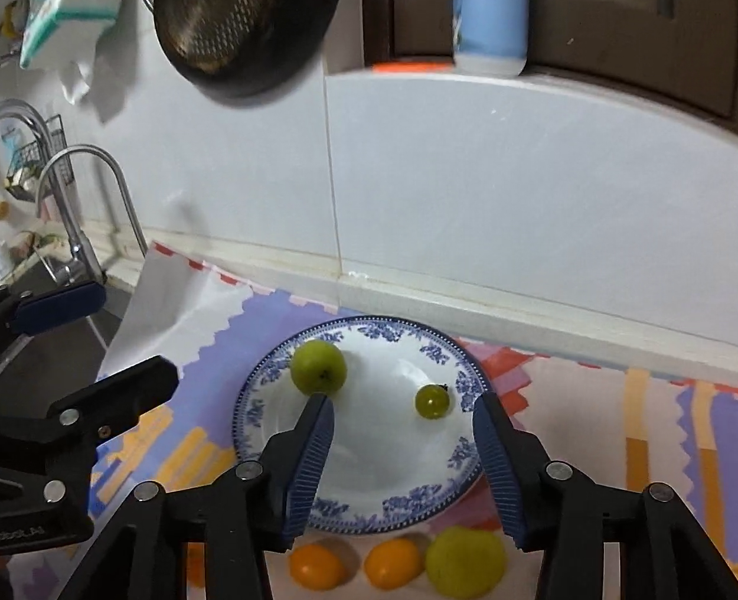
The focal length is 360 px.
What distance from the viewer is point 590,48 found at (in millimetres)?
212

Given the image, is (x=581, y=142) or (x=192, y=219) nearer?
(x=581, y=142)

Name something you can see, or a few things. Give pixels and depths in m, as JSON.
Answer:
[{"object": "stalk", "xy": [432, 402], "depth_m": 0.276}, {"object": "green apple-like fruit", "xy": [317, 367], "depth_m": 0.290}, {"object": "white tiled wall", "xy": [516, 204], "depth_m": 0.267}, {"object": "larger yellow-green round fruit", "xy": [466, 561], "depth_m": 0.158}]

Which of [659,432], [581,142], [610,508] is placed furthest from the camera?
[659,432]

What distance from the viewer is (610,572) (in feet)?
0.513

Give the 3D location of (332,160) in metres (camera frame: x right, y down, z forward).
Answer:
(-0.035, -0.127, 0.315)

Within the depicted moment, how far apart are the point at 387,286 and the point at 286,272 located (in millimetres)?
121

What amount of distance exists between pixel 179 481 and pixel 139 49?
492mm

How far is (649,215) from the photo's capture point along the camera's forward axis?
0.217 m

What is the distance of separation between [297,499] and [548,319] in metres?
0.297

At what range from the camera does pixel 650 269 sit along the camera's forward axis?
0.239 meters

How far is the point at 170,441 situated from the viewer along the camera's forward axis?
277mm

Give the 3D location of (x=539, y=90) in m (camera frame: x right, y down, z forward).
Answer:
(0.117, -0.150, 0.207)

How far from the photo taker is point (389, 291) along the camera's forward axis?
14.26 inches

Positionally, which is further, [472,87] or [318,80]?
[318,80]

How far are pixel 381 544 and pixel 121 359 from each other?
361 mm

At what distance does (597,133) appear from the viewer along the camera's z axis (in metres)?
0.204

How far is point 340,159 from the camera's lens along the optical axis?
311 mm
